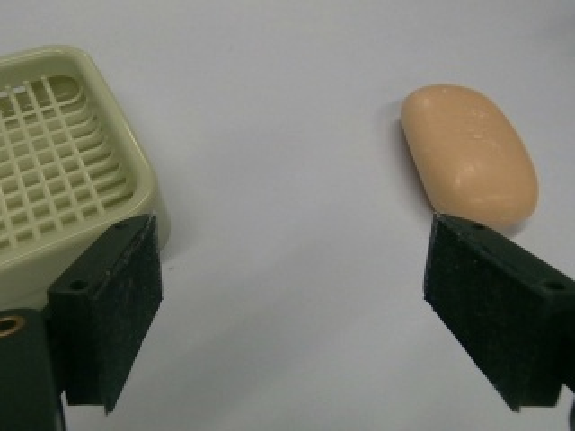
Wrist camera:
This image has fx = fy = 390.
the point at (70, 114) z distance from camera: 185 mm
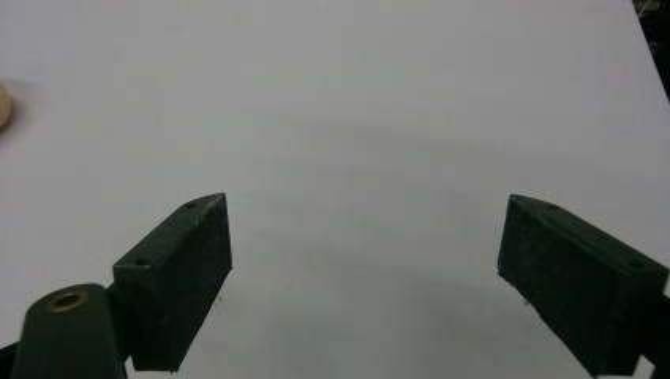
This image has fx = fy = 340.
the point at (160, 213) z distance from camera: 149 mm
